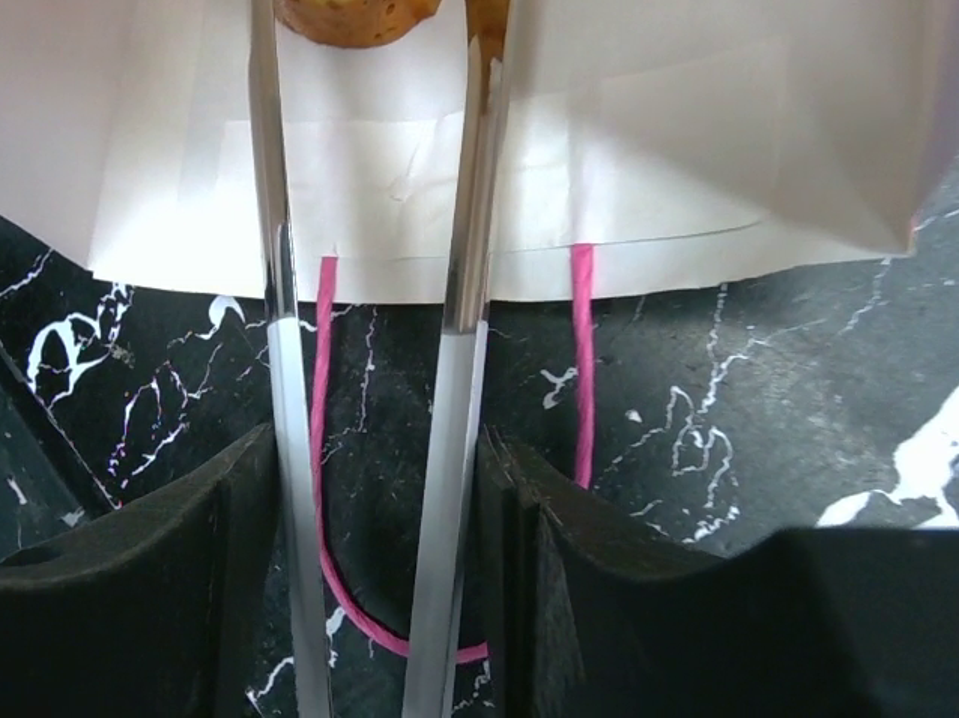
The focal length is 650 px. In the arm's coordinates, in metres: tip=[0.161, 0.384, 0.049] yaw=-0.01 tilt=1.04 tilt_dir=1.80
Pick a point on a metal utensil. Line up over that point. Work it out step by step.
Metal utensil: at (298, 529)
Spot straight below the gripper: (424, 439)
Offset right in the picture ≈ -0.015 m
Offset up in the picture ≈ -0.020 m
Picture right, in the arm's axes = (cos(yaw), sin(yaw)) = (cos(-0.01), sin(-0.01)) = (1.000, -0.010)
Picture up, in the arm's axes = (-sin(yaw), cos(yaw)) = (0.010, 1.000)
Move = offset right × picture right + offset up × picture up = -0.015 × (1.000, -0.010) + (-0.020) × (0.010, 1.000) = (-0.015, -0.020) m
Target = tip + move = (0.161, 0.384) + (-0.015, -0.020) = (0.146, 0.364) m
Length of the move = √((-0.015)² + (-0.020)²) = 0.025 m
Lined up to begin with (within 0.02 m)? 0.025 ≥ 0.02, so no
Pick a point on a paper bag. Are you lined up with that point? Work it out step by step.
Paper bag: at (741, 128)
Spot straight below the gripper: (424, 439)
Offset right in the picture ≈ 0.082 m
Offset up in the picture ≈ 0.072 m
Picture right, in the arm's axes = (cos(yaw), sin(yaw)) = (cos(-0.01), sin(-0.01)) = (1.000, -0.010)
Picture up, in the arm's axes = (-sin(yaw), cos(yaw)) = (0.010, 1.000)
Move = offset right × picture right + offset up × picture up = 0.082 × (1.000, -0.010) + 0.072 × (0.010, 1.000) = (0.083, 0.071) m
Target = tip + move = (0.161, 0.384) + (0.083, 0.071) = (0.244, 0.455) m
Length of the move = √(0.083² + 0.071²) = 0.109 m
Lined up (within 0.02 m)? 0.109 ≥ 0.02, so no
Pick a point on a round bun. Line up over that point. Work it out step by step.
Round bun: at (370, 27)
Spot straight below the gripper: (424, 439)
Offset right in the picture ≈ -0.008 m
Offset up in the picture ≈ 0.113 m
Picture right, in the arm's axes = (cos(yaw), sin(yaw)) = (cos(-0.01), sin(-0.01)) = (1.000, -0.010)
Picture up, in the arm's axes = (-sin(yaw), cos(yaw)) = (0.010, 1.000)
Move = offset right × picture right + offset up × picture up = -0.008 × (1.000, -0.010) + 0.113 × (0.010, 1.000) = (-0.007, 0.113) m
Target = tip + move = (0.161, 0.384) + (-0.007, 0.113) = (0.154, 0.497) m
Length of the move = √((-0.007)² + 0.113²) = 0.113 m
Lined up to begin with (within 0.02 m)? 0.113 ≥ 0.02, so no
